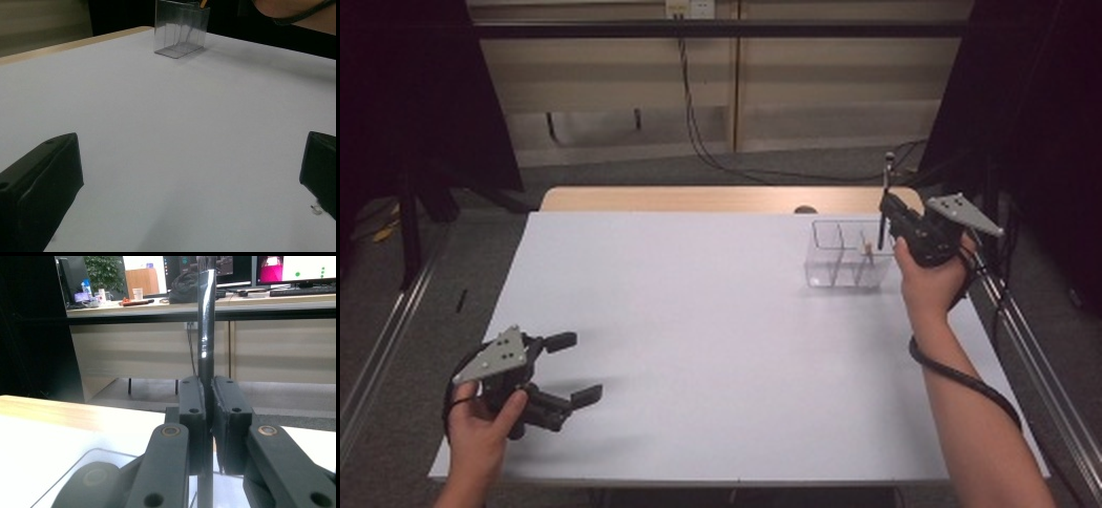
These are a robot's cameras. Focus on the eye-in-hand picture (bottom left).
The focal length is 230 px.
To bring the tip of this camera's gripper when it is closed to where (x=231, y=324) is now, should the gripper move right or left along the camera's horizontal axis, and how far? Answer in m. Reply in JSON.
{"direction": "right", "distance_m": 0.351}

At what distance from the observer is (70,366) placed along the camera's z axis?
1365 mm

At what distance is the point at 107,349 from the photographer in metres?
1.670

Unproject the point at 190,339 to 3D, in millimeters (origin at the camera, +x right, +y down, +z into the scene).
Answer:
(142, -261, 1395)

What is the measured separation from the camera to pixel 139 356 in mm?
1603

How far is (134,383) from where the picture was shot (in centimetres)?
219.7

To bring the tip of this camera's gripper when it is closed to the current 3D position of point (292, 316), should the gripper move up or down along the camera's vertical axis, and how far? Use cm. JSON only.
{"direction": "up", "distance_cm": 25.4}

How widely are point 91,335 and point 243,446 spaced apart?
5.638 ft

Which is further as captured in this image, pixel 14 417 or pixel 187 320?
pixel 187 320

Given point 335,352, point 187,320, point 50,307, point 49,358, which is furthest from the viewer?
point 49,358

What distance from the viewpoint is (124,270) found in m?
4.244

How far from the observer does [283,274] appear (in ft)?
4.420

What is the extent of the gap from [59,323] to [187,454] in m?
1.349

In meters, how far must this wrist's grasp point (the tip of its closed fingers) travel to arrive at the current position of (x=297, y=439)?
0.285

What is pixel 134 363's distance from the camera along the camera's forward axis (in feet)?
5.387

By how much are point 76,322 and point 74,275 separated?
98.4cm

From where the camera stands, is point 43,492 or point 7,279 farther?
point 7,279

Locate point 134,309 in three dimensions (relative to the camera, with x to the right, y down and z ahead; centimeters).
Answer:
(-19.8, -43.9, 141.1)

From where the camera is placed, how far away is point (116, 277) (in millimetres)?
4133

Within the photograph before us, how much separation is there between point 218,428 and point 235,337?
132.3 cm

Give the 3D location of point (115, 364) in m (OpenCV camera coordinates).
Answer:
(-0.383, -0.127, 1.709)

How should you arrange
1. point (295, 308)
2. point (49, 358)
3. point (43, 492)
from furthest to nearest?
point (49, 358)
point (295, 308)
point (43, 492)

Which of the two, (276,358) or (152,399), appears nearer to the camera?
(276,358)

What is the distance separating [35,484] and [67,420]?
0.586ft

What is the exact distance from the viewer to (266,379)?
1.366 meters

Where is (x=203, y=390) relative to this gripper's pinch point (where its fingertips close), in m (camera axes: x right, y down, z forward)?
(-0.003, -0.003, -0.015)

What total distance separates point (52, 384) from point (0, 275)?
2.115 feet
